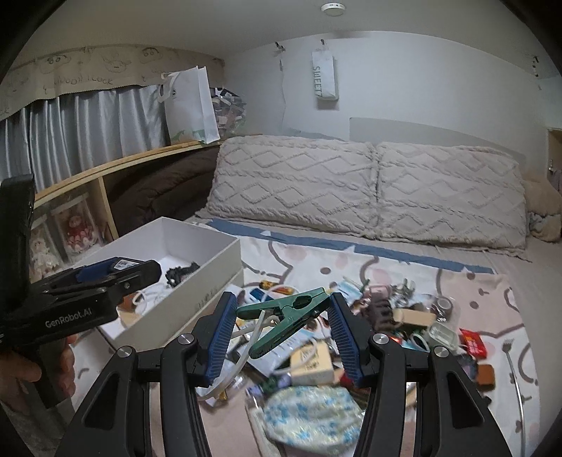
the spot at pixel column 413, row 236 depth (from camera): 0.605 m
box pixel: column 197, row 281
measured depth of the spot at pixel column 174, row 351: 0.067 m
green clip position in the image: column 286, row 313
